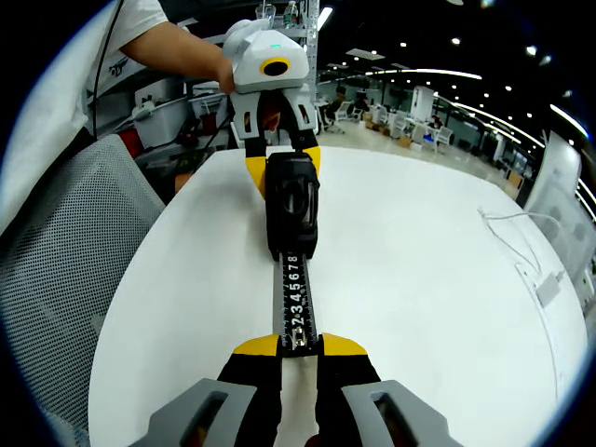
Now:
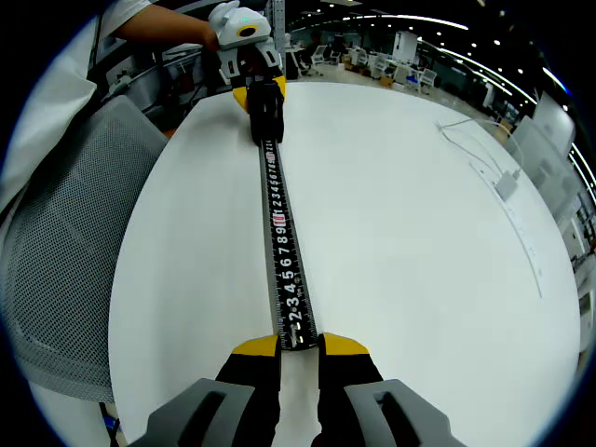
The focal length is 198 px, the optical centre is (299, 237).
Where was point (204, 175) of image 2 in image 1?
[193, 300]
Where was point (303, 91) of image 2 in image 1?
[332, 160]
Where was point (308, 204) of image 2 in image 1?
hidden
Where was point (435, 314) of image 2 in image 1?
out of view
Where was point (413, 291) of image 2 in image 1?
out of view
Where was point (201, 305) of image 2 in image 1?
out of view
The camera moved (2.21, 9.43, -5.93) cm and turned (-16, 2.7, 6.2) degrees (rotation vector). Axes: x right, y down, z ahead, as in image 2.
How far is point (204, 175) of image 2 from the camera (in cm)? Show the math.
In image 1: (193, 300)
Lens distortion: too large to triangulate
Depth by eye: about 20.7 cm
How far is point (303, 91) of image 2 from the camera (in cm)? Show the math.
In image 1: (332, 160)
Lens distortion: too large to triangulate
Depth by eye: about 38.0 cm
